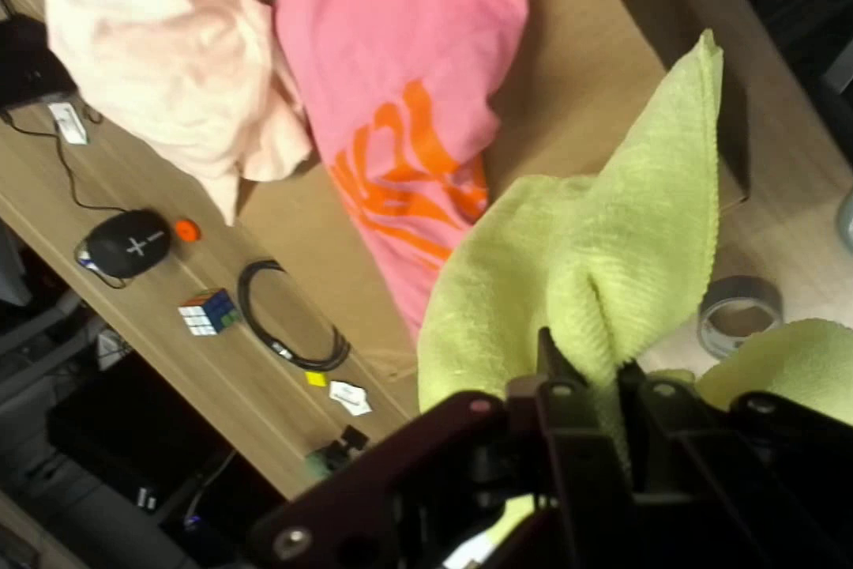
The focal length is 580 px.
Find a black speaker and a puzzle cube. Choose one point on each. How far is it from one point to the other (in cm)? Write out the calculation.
Black speaker: at (127, 244), depth ≈ 90.2 cm
Puzzle cube: at (208, 311), depth ≈ 97.3 cm
Difference in the image plane ≈ 14.3 cm
Depth difference = 97.3 - 90.2 = 7.1 cm
Distance = √(difference in the image plane² + depth difference²) = √(14.3² + 7.1²) = 16.0 cm
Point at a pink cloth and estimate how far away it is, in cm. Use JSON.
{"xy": [410, 63], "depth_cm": 34.5}
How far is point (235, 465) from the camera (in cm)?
248.0
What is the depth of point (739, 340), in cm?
66.2
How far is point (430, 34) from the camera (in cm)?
32.9
